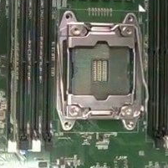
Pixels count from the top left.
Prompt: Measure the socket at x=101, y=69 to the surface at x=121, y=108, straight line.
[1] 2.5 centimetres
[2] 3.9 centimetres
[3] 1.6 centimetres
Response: [2] 3.9 centimetres

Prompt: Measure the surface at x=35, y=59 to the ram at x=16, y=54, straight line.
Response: 1.7 centimetres

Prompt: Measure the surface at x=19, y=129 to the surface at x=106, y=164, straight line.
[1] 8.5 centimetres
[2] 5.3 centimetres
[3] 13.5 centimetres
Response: [1] 8.5 centimetres

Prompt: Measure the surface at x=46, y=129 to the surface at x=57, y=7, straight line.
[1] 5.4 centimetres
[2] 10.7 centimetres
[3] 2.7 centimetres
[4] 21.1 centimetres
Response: [2] 10.7 centimetres

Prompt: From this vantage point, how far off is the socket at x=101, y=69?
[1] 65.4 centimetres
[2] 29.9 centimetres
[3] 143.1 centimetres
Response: [2] 29.9 centimetres

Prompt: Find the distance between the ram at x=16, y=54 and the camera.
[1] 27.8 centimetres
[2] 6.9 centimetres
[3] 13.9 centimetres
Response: [1] 27.8 centimetres

